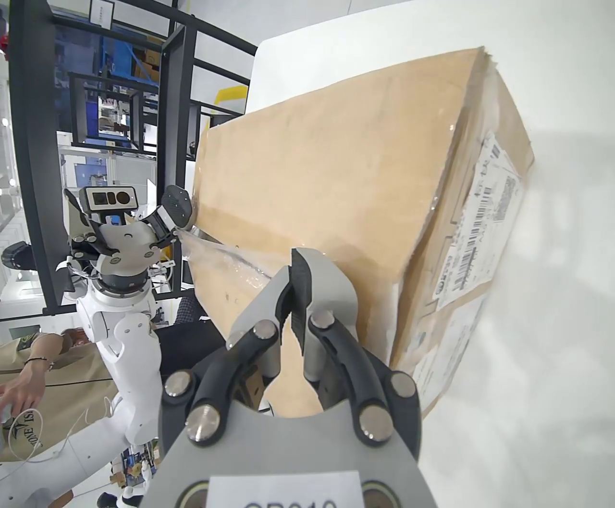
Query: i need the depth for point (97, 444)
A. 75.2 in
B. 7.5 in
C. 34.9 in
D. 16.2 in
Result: D
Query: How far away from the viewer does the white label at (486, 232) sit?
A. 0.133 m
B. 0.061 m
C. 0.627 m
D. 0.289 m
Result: A
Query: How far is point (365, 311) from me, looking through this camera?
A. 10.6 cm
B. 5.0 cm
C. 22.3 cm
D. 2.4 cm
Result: A
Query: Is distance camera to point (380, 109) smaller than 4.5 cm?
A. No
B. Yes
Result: A
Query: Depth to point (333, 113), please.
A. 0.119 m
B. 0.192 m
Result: A
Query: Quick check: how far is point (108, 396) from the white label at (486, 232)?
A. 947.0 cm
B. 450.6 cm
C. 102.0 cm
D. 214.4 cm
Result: C
